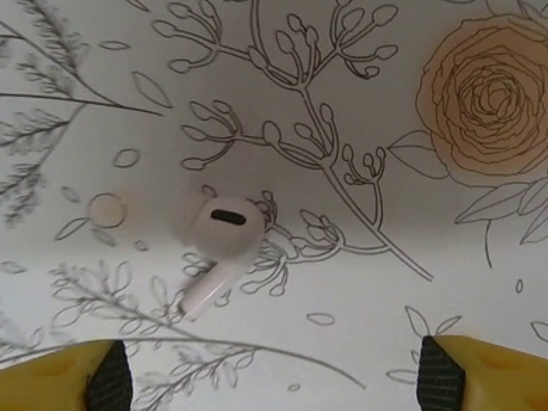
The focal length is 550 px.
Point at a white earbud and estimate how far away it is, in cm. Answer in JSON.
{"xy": [226, 226], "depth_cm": 12.8}
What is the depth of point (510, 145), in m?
0.130
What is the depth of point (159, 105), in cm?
12.8
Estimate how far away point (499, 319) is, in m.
0.137
